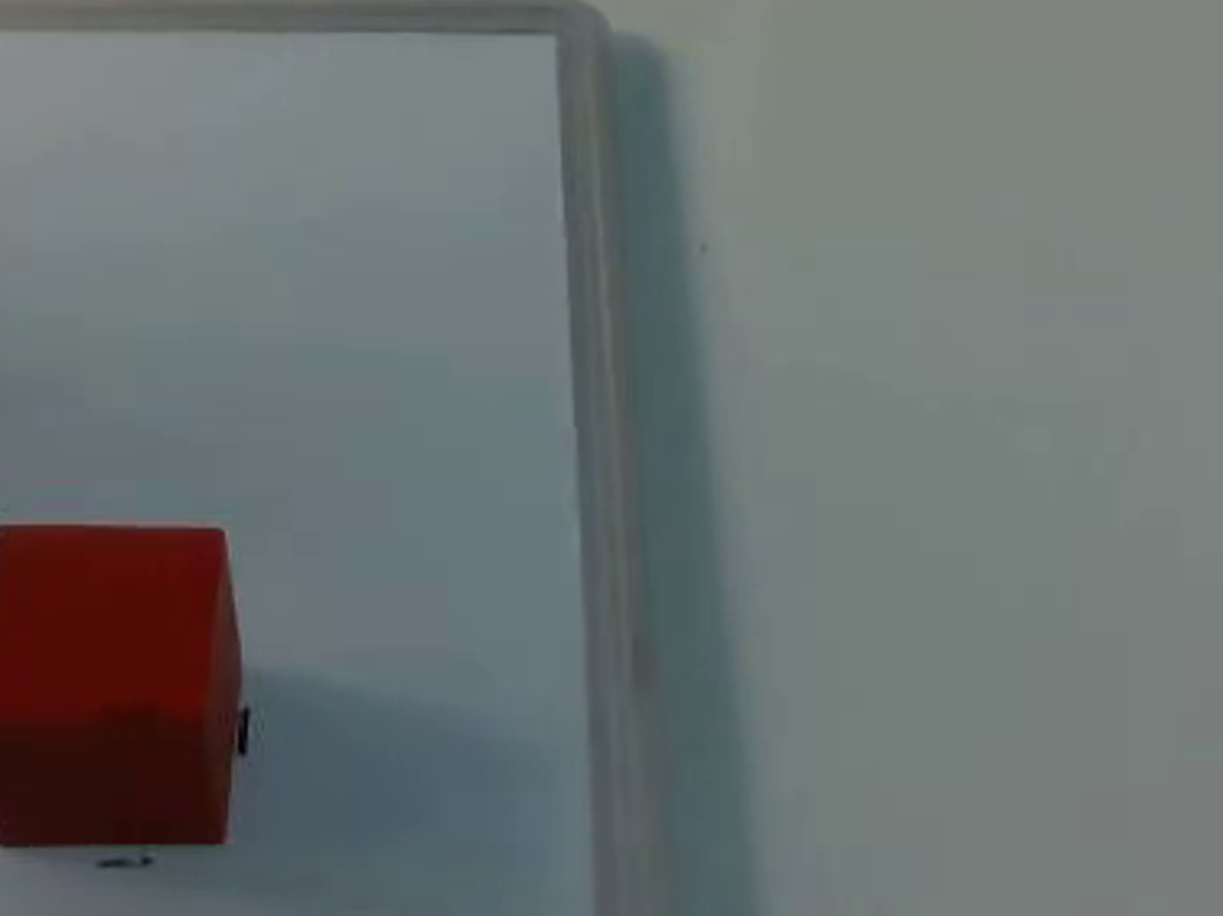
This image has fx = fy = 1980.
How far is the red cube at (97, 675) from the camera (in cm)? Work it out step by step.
True size ≈ 6.8 cm
Edges: (97, 526), (97, 845)
Size in the image = 845 − 526 = 319 px
Distance = focal length × true size ÷ size in the image = 1980 × 6.8 ÷ 319 = 42.2 cm
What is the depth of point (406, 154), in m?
0.578
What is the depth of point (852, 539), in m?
0.491
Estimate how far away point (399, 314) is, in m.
0.534
